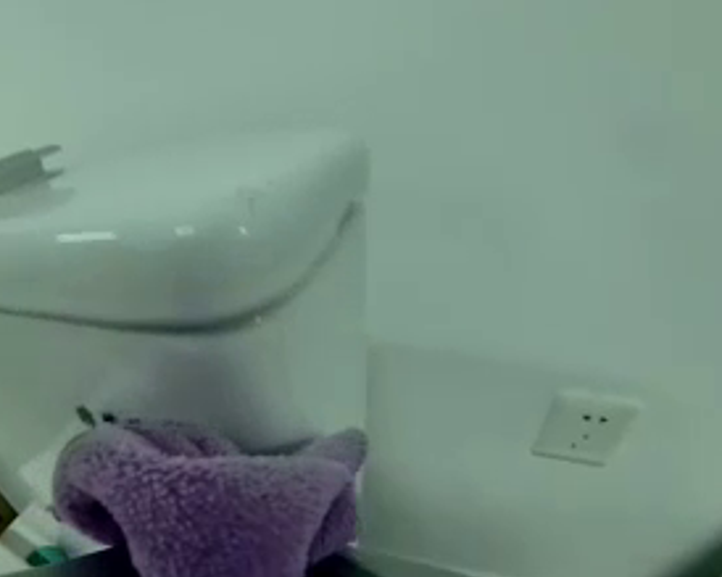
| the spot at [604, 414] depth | 36.7 cm |
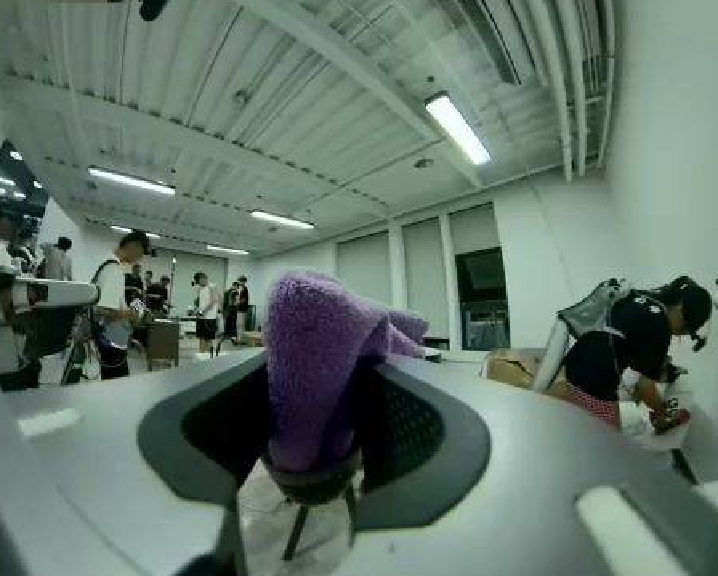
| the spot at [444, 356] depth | 379.3 cm |
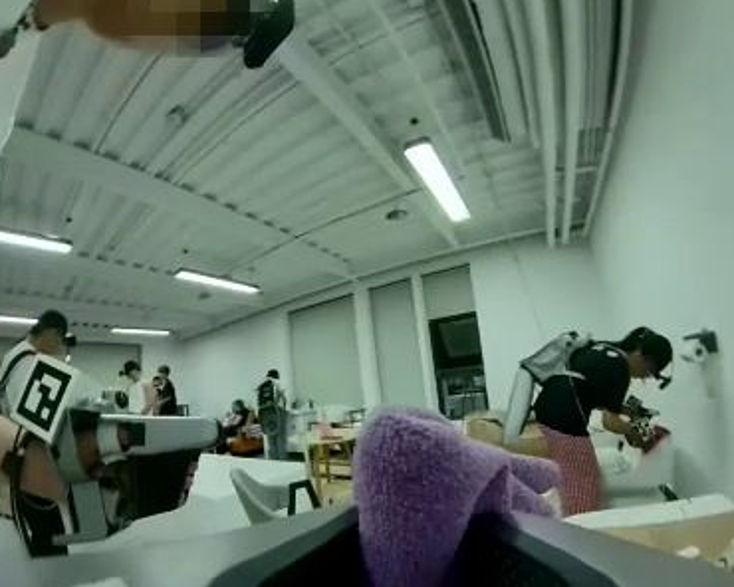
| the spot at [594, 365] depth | 111.7 cm |
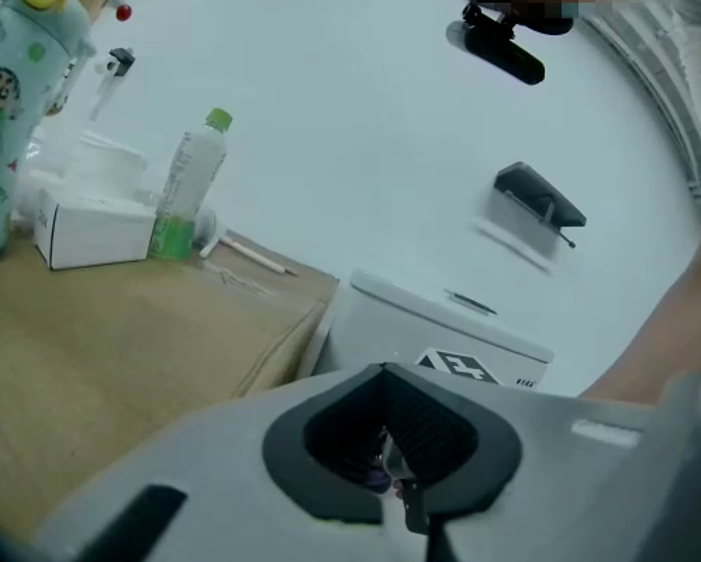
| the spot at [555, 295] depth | 48.8 cm |
